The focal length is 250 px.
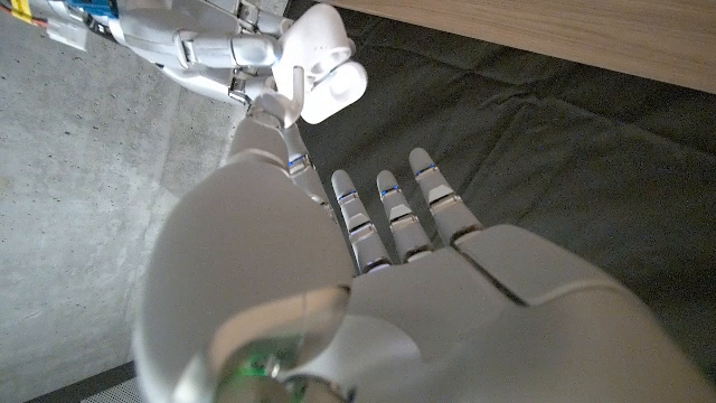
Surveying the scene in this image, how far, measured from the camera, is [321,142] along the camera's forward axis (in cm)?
70.3

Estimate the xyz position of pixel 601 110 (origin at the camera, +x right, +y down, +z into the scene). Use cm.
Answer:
(38.8, -14.0, 38.9)

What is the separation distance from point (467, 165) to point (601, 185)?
0.200m

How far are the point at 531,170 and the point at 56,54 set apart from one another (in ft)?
3.431

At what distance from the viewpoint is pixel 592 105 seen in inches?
15.50

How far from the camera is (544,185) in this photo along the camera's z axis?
0.434 meters

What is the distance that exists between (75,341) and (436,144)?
137.6cm

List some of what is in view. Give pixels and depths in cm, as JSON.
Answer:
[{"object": "case", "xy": [322, 65], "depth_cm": 15.1}]

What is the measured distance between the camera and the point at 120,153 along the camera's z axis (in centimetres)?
74.6

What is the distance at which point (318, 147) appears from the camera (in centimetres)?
71.0

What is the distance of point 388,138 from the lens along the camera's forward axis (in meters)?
0.589

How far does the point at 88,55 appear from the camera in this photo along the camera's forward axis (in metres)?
0.612

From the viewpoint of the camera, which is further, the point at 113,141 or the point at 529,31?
the point at 113,141

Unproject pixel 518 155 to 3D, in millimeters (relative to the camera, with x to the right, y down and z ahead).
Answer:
(301, -88, 452)

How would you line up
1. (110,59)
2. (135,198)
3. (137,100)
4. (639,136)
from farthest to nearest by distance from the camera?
(135,198), (137,100), (110,59), (639,136)

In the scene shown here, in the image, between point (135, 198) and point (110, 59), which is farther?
point (135, 198)

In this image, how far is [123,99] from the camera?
69.4 cm

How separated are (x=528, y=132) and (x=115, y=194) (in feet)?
3.667
